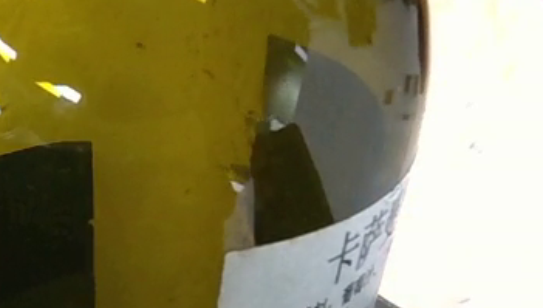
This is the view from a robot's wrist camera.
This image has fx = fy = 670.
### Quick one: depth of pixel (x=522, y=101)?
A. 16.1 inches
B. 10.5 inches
A

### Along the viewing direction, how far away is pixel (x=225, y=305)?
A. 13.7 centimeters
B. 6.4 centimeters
B

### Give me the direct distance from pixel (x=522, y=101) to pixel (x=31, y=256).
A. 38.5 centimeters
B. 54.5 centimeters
A

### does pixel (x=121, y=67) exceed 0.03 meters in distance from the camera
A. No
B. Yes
B

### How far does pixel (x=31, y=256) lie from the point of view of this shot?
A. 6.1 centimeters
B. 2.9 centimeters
A

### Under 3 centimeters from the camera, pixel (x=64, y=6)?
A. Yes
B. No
B

